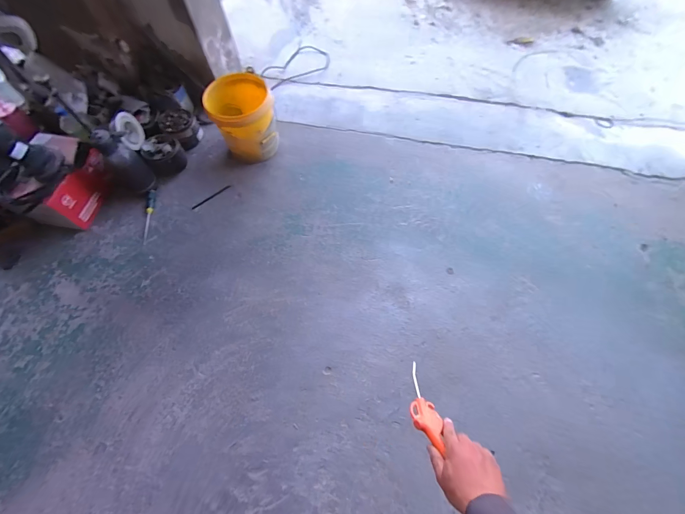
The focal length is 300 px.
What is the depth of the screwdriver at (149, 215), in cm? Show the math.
Opposite edges: (151, 189), (145, 241)
Real size parallel to the image plane ≈ 21.6 cm
Size in pixels = √((151 - 145)² + (241 - 189)²) = 52 px
Distance = focal length × real size / size in pixels = 300 × 21.6 / 52 = 124.6 cm
